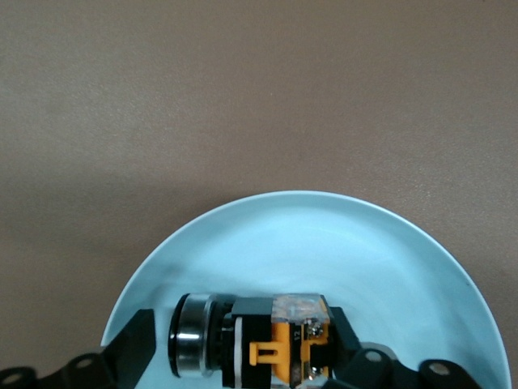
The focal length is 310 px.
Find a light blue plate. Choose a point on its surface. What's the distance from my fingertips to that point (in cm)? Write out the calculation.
Where the fingertips would meet: pixel (241, 316), depth ≈ 16.4 cm
Light blue plate: pixel (407, 297), depth ≈ 15.2 cm
Forward = object depth - fingertip depth = 15.2 - 16.4 = -1.2 cm
Right of the fingertips ≈ 8.1 cm
Down from the fingertips ≈ -1.4 cm
Straight-line distance = sqrt(forward^2 + right^2 + down^2) = sqrt((-1.2)^2 + 8.1^2 + (-1.4)^2) = 8.3 cm
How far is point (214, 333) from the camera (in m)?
0.13
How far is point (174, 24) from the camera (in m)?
0.16
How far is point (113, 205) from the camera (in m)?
0.16
